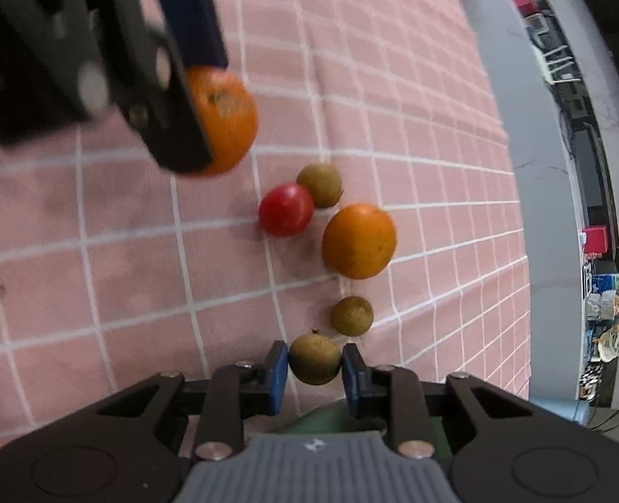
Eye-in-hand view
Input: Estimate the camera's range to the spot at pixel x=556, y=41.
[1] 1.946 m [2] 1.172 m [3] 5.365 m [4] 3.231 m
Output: [2] 1.172 m
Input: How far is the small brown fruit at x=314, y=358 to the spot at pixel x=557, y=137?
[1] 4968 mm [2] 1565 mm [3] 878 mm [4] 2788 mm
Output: [2] 1565 mm
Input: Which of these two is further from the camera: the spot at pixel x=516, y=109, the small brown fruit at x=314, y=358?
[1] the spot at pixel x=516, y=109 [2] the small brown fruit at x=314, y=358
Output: [1] the spot at pixel x=516, y=109
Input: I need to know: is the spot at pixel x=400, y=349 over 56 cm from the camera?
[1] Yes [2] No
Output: [2] No
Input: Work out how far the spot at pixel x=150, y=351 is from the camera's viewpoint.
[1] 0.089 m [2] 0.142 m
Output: [2] 0.142 m
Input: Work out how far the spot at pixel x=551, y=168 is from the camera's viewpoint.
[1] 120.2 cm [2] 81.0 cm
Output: [1] 120.2 cm
